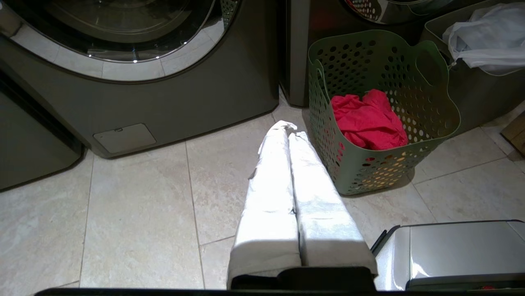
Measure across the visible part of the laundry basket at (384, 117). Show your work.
True span ≈ 42.2 cm
Edges: (367, 31), (397, 180)
Apparent span = √((397 − 367)² + (180 − 31)²) = 152 px
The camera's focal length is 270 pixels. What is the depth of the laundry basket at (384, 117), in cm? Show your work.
Depth = focal length × true span ÷ apparent span = 270 × 42.2 ÷ 152 = 75.0 cm
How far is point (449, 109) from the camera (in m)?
0.586
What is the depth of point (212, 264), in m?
0.721
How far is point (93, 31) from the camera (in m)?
0.612
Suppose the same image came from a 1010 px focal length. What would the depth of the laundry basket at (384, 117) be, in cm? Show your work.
Depth = focal length × true span ÷ apparent span = 1010 × 42.2 ÷ 152 = 280.4 cm
